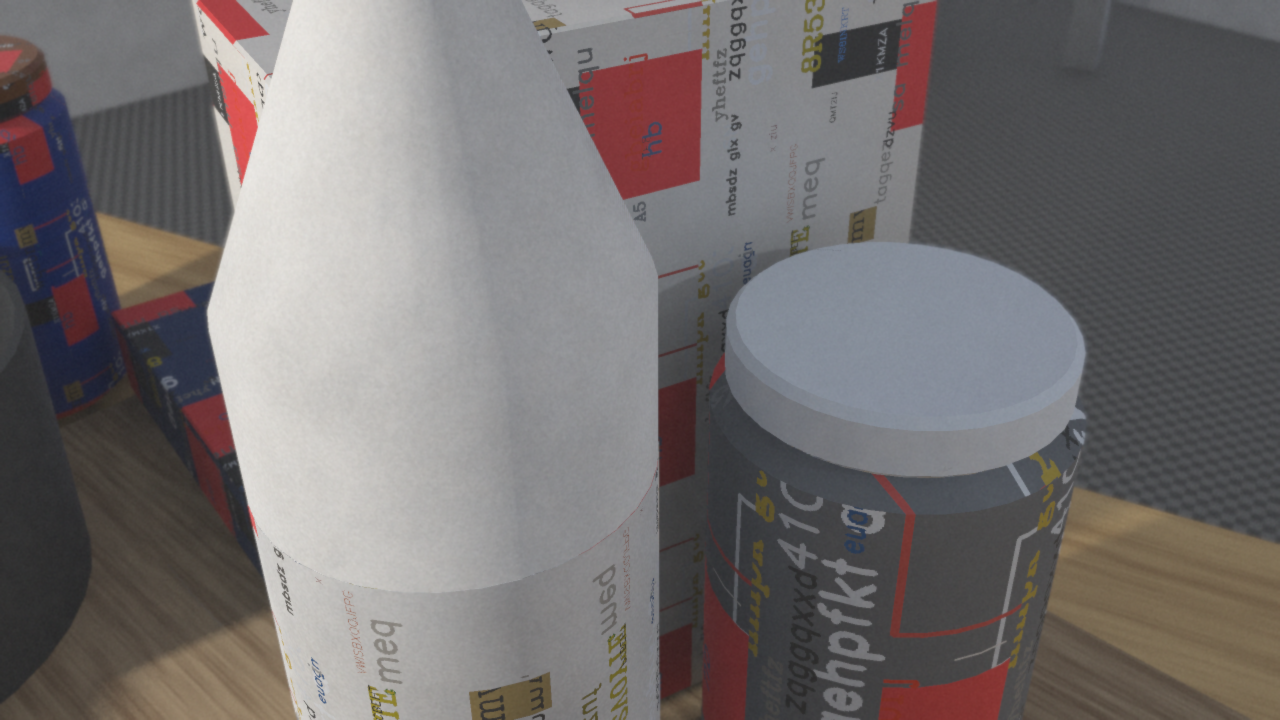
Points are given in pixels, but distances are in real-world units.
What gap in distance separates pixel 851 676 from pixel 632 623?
6.7cm

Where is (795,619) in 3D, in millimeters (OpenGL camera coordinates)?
(34, -57, -277)

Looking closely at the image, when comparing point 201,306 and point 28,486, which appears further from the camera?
point 201,306

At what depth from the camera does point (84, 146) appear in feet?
8.319

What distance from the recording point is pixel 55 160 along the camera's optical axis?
1.526 ft

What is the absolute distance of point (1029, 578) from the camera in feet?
0.896

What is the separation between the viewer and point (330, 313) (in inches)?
7.30

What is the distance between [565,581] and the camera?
0.214 meters

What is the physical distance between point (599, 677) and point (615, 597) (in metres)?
0.017

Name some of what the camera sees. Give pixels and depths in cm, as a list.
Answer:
- jar (886, 486): 25.3 cm

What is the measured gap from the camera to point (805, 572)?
0.268m

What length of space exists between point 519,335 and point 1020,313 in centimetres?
13.4

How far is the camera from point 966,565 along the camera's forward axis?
0.260 meters

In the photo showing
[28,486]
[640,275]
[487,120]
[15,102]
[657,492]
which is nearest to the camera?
[487,120]

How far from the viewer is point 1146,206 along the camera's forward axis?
226.4 cm

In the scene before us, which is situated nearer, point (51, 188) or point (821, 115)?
point (821, 115)

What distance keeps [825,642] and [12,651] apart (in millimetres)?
254

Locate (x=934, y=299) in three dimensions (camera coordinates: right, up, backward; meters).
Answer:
(0.065, 0.013, -0.282)
